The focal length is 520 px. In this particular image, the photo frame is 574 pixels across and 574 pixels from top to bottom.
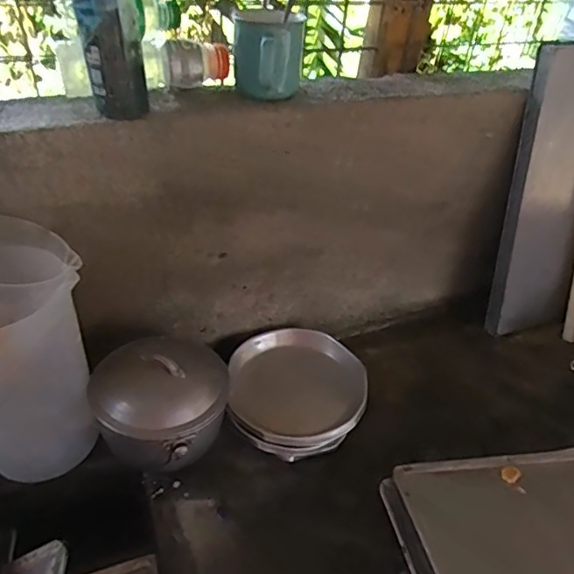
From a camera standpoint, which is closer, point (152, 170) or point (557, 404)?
point (152, 170)

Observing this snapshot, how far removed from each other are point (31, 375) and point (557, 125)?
0.758 m

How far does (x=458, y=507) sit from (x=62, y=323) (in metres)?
0.487

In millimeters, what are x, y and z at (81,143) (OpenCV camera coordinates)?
(-218, -153, 553)

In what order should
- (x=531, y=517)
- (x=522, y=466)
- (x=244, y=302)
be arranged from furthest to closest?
(x=244, y=302) > (x=522, y=466) > (x=531, y=517)

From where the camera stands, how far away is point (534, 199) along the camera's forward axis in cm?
77.5

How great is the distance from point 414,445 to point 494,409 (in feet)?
0.505

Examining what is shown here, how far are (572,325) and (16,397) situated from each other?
847mm

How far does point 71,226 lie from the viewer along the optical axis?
59.2cm

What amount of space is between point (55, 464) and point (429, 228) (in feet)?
2.057

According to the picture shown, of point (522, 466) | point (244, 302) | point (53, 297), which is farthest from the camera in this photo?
point (244, 302)

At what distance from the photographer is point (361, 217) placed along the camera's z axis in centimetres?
75.6

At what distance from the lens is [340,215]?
2.430ft

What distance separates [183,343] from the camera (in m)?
0.654

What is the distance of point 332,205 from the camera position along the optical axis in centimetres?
72.5

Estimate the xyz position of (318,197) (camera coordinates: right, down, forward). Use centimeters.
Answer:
(4.4, -12.3, 71.0)

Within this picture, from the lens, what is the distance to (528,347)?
34.69 inches

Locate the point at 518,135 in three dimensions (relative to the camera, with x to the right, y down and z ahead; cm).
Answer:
(33.6, -22.0, 75.5)

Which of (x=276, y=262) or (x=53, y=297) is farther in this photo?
(x=276, y=262)

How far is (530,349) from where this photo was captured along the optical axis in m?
0.880

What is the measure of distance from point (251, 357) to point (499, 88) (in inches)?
20.06

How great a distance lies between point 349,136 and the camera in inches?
26.19

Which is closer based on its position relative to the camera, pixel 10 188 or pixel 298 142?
pixel 10 188
